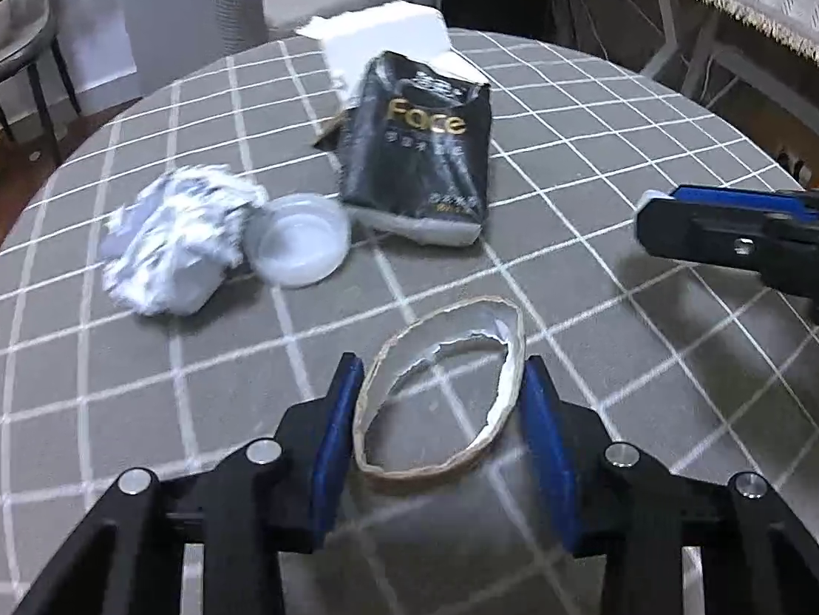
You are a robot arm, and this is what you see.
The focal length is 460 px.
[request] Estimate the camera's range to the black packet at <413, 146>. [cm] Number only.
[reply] 17
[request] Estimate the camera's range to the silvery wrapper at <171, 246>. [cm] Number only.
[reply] 12
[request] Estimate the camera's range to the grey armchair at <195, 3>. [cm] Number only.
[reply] 65
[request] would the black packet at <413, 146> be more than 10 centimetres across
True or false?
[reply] False.
